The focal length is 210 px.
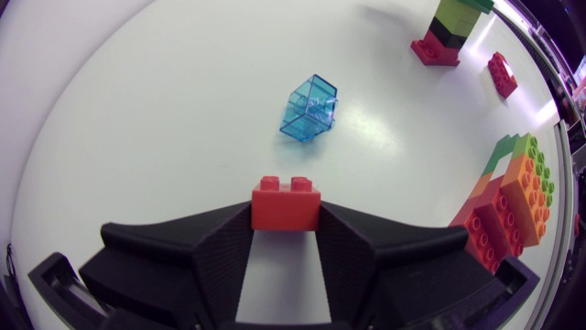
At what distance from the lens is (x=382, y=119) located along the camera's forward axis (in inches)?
5.73

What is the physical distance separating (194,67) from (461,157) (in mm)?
259

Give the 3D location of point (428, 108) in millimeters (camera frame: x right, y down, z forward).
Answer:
(126, -35, 148)

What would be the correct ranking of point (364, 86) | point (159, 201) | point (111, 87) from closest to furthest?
point (159, 201) → point (364, 86) → point (111, 87)

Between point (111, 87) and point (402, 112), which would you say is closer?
point (402, 112)

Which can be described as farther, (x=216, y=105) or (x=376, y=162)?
(x=216, y=105)

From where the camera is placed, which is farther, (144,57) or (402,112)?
(144,57)

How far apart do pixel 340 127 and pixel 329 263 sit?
96mm

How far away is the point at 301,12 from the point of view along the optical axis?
0.209 m

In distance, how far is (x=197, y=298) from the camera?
3.6cm

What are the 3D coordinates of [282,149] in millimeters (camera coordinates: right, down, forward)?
(-1, 0, 141)

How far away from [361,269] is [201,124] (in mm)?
147

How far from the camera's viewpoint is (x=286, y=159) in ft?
0.454

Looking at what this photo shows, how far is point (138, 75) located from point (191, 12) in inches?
5.08

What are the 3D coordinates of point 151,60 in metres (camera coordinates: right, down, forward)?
(-0.160, -0.108, 0.198)

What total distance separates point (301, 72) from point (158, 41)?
0.667 feet

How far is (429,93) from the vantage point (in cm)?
15.4

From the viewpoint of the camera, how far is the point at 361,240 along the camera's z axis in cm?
4.6

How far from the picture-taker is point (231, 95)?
6.41 inches

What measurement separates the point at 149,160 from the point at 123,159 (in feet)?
0.118

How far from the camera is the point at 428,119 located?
0.470ft

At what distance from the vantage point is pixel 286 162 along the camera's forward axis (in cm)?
13.7

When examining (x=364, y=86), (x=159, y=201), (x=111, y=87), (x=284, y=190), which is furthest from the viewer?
(x=111, y=87)
